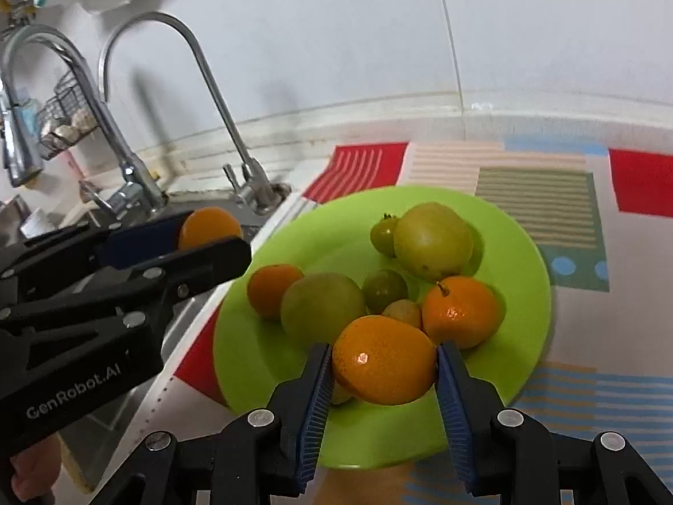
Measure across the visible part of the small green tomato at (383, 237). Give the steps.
Real size ≈ 2.8 cm
Endpoints: (381, 253), (386, 214)
Apparent size = √((386 - 381)² + (253 - 214)²) = 39 px
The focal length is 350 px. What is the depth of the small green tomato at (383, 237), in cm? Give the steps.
Depth = focal length × real size / apparent size = 350 × 2.8 / 39 = 25.1 cm
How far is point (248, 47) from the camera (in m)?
0.354
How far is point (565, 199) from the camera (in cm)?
26.4
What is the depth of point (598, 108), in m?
0.277
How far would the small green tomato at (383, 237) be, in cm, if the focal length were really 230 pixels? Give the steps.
Depth = focal length × real size / apparent size = 230 × 2.8 / 39 = 16.5 cm
